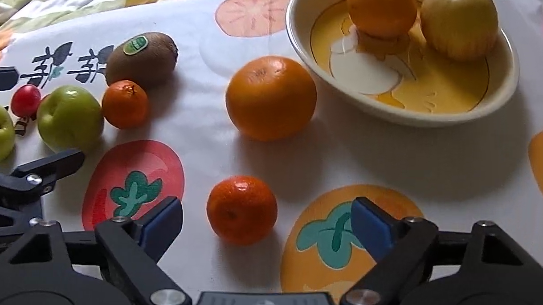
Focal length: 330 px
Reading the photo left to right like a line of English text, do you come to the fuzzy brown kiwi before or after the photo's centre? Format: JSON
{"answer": "before"}

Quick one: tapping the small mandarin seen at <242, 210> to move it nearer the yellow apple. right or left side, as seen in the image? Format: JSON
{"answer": "left"}

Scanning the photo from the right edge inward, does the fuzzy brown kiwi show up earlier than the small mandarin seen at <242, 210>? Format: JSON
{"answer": "no"}

